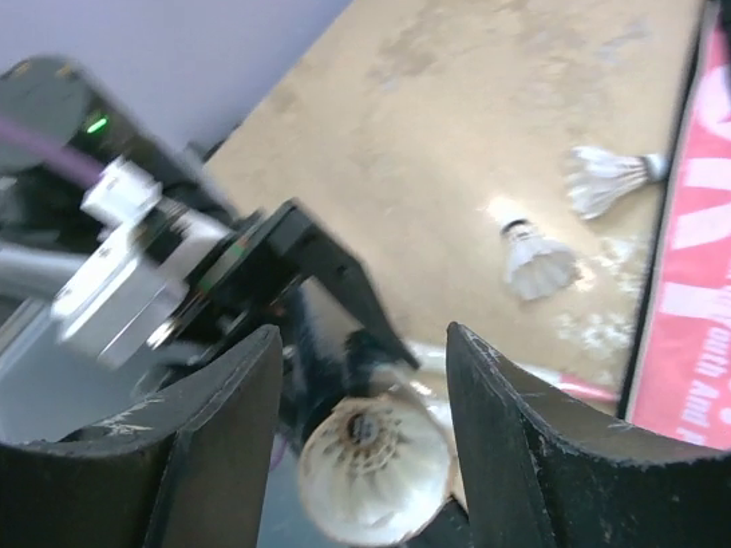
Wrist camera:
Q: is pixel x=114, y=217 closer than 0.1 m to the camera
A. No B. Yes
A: A.
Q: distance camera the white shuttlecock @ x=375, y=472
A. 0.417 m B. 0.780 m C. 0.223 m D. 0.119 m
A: C.
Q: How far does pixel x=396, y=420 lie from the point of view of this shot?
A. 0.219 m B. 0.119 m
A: A.
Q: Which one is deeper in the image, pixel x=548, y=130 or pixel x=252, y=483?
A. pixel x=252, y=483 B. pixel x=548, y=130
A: B.
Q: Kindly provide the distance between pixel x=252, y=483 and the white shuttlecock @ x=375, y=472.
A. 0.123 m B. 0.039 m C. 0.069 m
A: A.
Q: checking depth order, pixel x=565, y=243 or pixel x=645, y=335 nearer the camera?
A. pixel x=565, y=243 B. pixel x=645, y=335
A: B.
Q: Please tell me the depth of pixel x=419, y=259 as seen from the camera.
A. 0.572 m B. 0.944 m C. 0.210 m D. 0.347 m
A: A.
